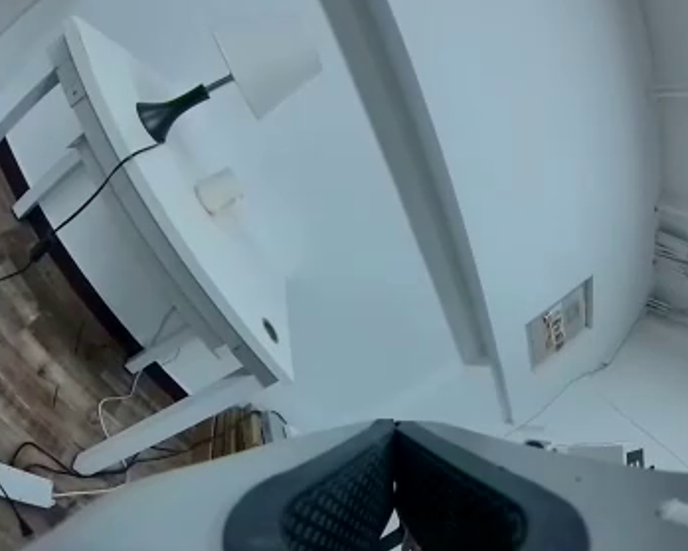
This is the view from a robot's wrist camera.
Guess how far the spot at pixel (564,218) is from the lens.
Close to 1169mm.
What's the length of the vector from the spot at pixel (277,198) to the spot at pixel (621,271)?
Estimated: 2033mm.
In this picture, how far from the camera is the spot at pixel (364,251)?
About 1167mm from the camera.
What depth does the camera see the spot at pixel (354,76) at?
That's 936mm.
